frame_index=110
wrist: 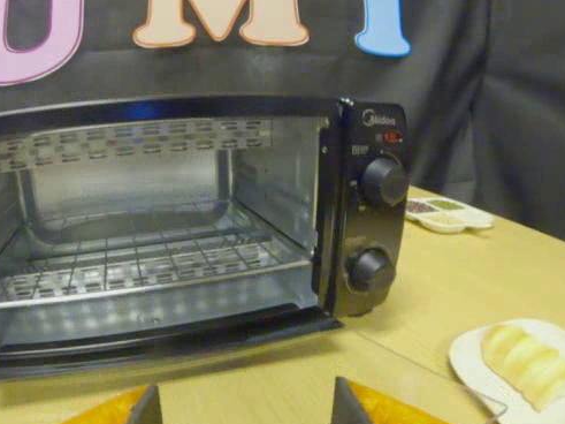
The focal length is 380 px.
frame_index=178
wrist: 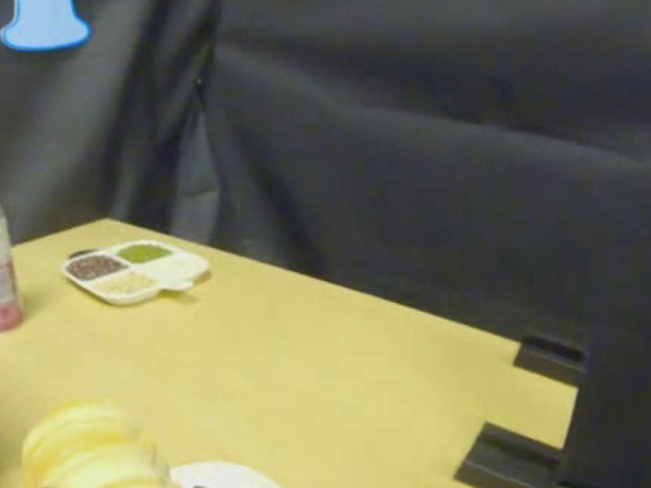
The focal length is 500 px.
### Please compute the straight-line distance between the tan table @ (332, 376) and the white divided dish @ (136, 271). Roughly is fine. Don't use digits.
Twenty-eight centimetres

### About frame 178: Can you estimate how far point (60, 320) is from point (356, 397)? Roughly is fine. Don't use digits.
Thirty-one centimetres

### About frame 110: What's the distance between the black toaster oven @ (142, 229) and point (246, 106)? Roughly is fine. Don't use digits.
Twenty-five centimetres

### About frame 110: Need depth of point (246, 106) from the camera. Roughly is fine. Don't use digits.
Twenty centimetres

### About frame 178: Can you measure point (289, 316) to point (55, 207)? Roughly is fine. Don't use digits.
Fifty centimetres

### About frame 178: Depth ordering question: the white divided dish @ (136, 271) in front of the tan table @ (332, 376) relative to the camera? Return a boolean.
False

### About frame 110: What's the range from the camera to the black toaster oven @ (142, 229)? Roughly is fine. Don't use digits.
Thirty-nine centimetres

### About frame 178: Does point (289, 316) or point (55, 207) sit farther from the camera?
Point (55, 207)

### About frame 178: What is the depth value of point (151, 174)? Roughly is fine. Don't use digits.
Ninety-five centimetres

